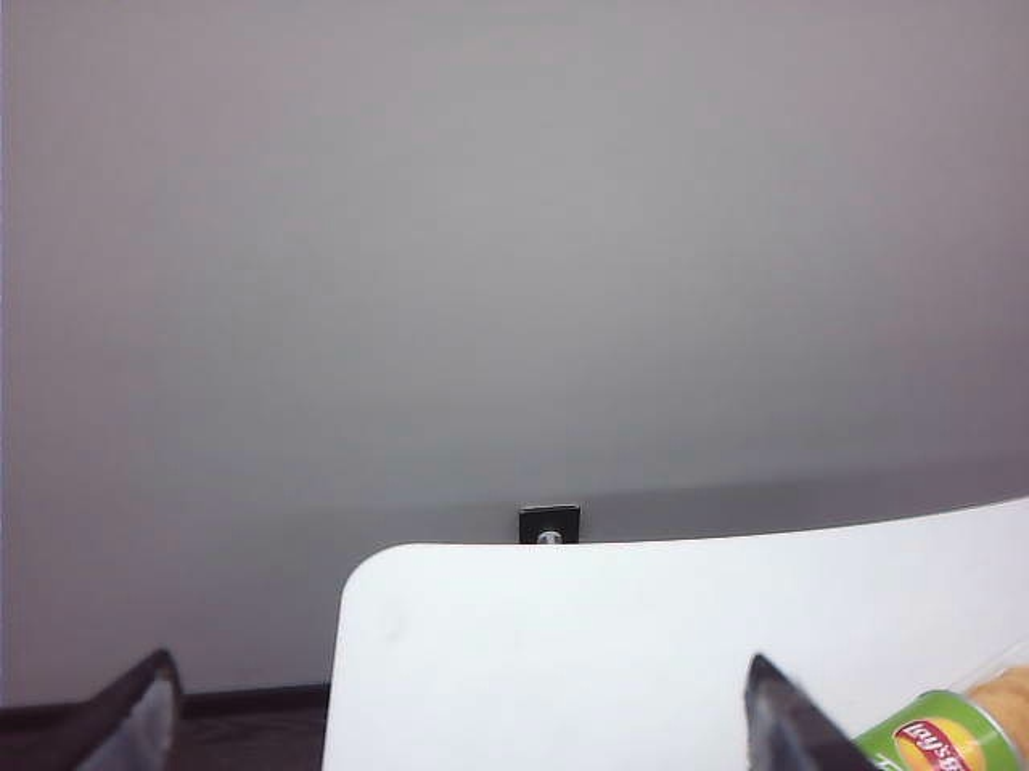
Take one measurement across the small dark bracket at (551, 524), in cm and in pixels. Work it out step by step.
True span ≈ 8.8 cm
Edge pixels: (518, 524), (579, 524)
Span in pixels = 579 − 518 = 61 px
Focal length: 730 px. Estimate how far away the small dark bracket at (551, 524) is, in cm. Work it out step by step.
Distance = focal length × true span ÷ span in pixels = 730 × 8.8 ÷ 61 = 105.3 cm
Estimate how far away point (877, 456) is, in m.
1.034
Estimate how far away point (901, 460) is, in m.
1.043
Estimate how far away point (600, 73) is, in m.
0.717
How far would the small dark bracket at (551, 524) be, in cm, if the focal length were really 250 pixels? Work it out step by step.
Distance = focal length × true span ÷ span in pixels = 250 × 8.8 ÷ 61 = 36.1 cm
